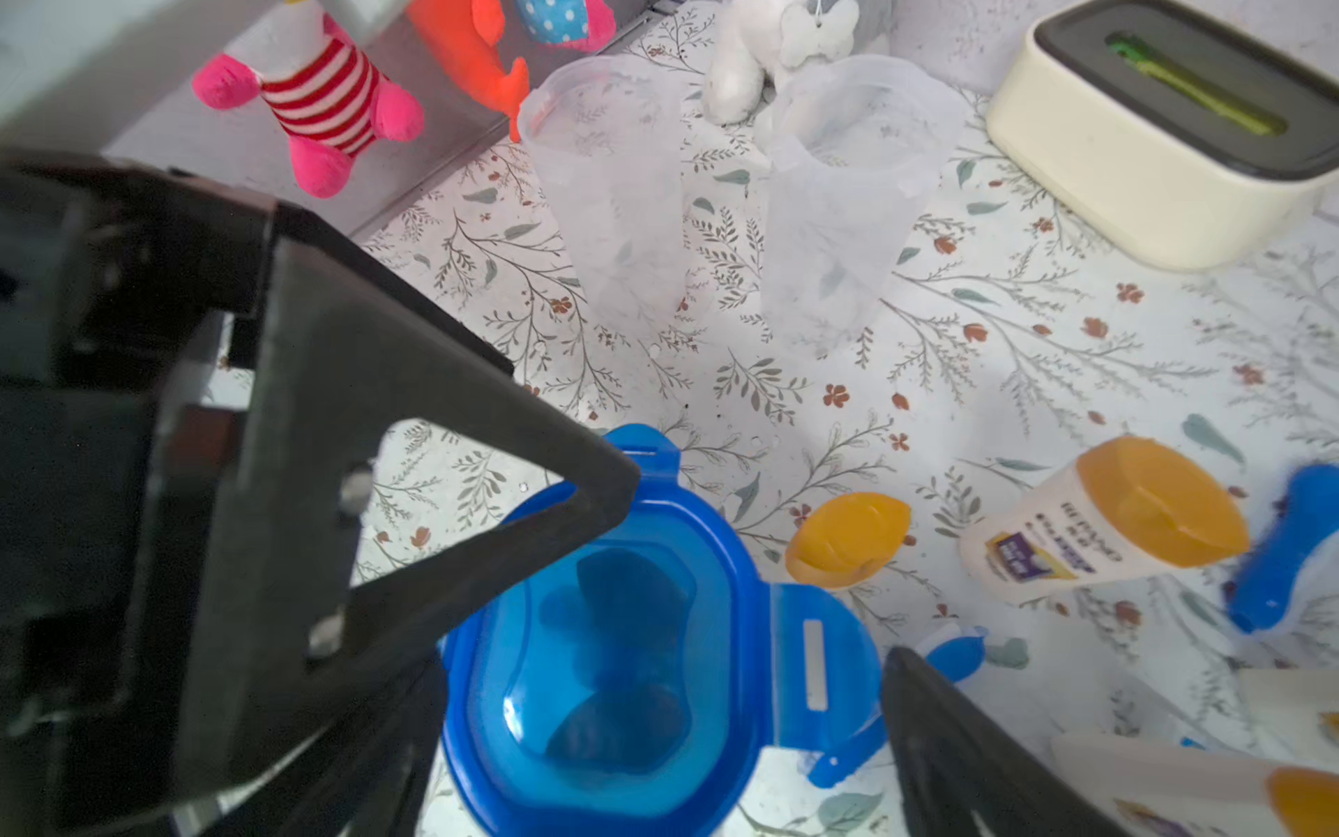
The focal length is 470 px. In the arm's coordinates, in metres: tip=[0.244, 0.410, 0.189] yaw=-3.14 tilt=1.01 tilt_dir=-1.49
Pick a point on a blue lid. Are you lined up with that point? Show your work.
Blue lid: pixel (681, 635)
Going straight down, the gripper lands at: (679, 682)
Offset right in the picture ≈ 0.001 m
Offset up in the picture ≈ 0.010 m
Picture right, in the arm's axes = (cos(yaw), sin(yaw)) = (cos(-3.14), sin(-3.14)) = (-1.000, -0.002)
Picture up, in the arm's axes = (-sin(yaw), cos(yaw)) = (0.002, -1.000)
Move = offset right × picture right + offset up × picture up = 0.001 × (-1.000, -0.002) + 0.010 × (0.002, -1.000) = (-0.001, -0.010) m
Target = tip + move = (0.244, 0.410) + (-0.001, -0.010) = (0.243, 0.400) m
Length of the move = √((-0.001)² + (-0.010)²) = 0.010 m
Lined up (within 0.02 m)? 0.010 < 0.02, so yes
